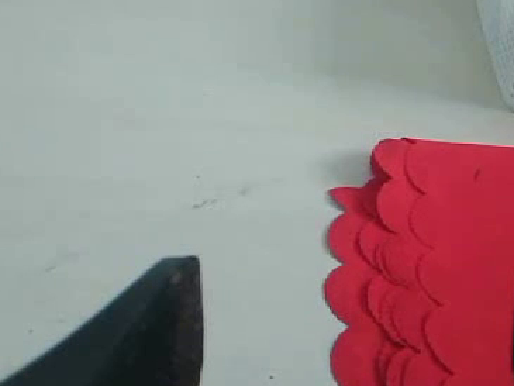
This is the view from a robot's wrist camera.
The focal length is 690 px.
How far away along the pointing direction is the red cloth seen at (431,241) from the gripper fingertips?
approx. 221 mm
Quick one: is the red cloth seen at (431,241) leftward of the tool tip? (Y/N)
N
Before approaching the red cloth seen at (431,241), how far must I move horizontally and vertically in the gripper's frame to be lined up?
37 mm right and 116 mm down
